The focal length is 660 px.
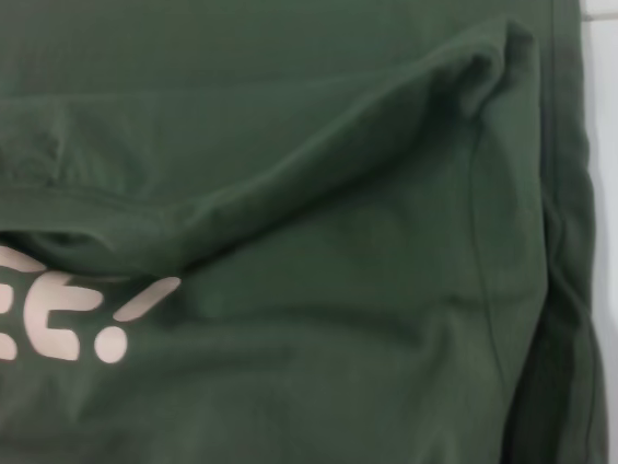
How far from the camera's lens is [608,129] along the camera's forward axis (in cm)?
25.2

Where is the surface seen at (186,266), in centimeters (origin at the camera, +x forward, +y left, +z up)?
(27.4, 5.1, -1.4)

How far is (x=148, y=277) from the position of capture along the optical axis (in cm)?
27.7

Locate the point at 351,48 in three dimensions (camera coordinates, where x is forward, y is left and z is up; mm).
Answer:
(310, -20, 86)

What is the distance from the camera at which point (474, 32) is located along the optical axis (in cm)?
27.3

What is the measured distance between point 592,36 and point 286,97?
0.132m

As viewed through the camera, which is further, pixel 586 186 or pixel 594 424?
pixel 586 186

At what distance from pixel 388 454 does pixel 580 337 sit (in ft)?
0.238

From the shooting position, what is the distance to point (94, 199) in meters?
0.312

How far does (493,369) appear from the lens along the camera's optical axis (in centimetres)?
21.7

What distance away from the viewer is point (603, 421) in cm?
20.6

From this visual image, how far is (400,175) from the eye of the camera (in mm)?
265

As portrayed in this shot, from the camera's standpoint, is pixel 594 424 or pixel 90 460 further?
pixel 90 460

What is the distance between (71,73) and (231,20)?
0.307ft

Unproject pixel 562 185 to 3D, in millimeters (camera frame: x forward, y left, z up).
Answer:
(242, -92, 17)

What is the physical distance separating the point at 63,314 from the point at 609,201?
0.211 meters

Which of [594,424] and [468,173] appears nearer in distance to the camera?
[594,424]

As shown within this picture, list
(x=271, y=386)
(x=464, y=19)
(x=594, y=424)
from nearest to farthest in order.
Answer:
(x=594, y=424), (x=271, y=386), (x=464, y=19)

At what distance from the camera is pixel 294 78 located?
12.31 inches

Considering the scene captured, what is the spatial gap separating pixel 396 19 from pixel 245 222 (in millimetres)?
125

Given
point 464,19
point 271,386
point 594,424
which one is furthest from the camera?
point 464,19

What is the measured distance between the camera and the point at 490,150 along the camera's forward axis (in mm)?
255

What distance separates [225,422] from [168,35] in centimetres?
21.4
